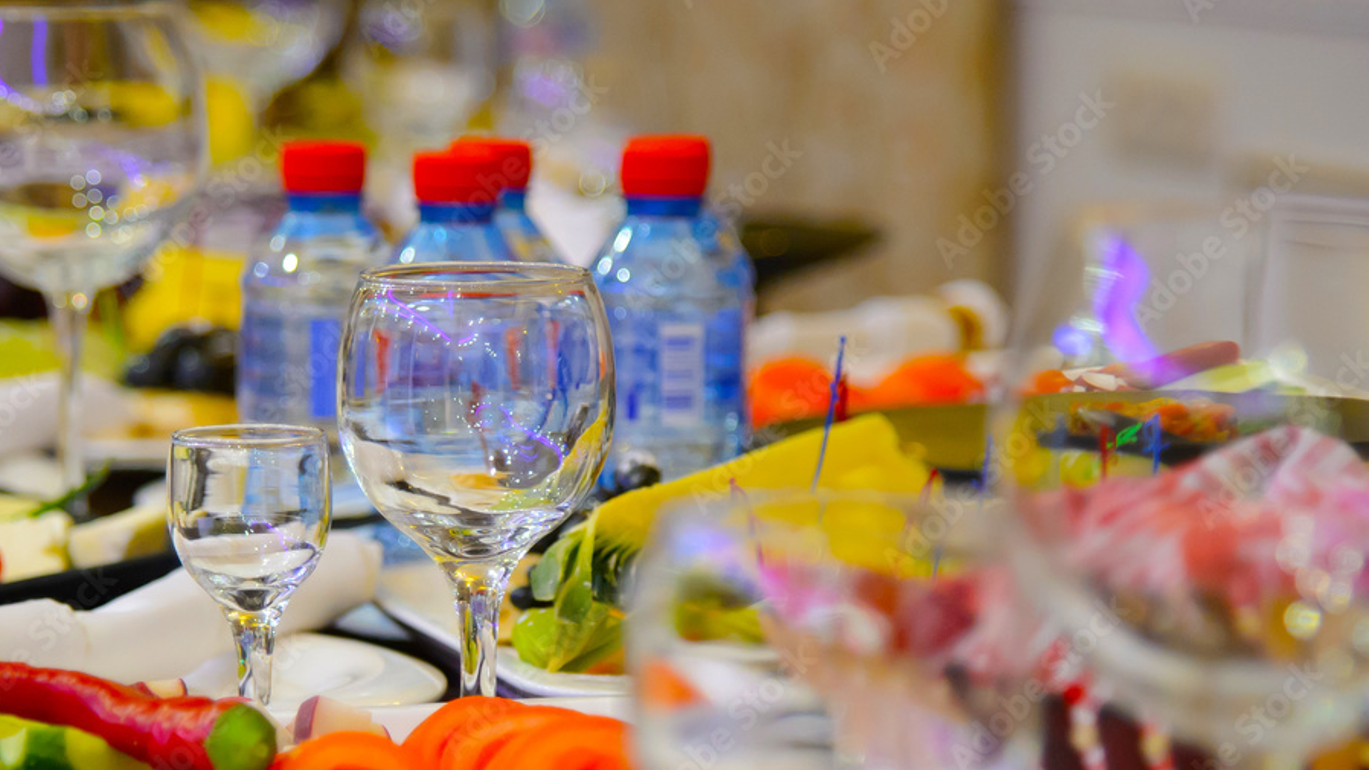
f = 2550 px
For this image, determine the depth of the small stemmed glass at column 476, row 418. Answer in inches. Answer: 29.8
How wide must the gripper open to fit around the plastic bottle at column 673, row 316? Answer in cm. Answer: 5.5
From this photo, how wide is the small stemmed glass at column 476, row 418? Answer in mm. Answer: 80
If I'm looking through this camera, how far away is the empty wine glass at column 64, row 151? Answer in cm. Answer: 105.8
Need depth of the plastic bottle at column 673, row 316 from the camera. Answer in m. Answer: 0.972
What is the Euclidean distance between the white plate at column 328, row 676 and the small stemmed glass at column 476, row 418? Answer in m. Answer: 0.132
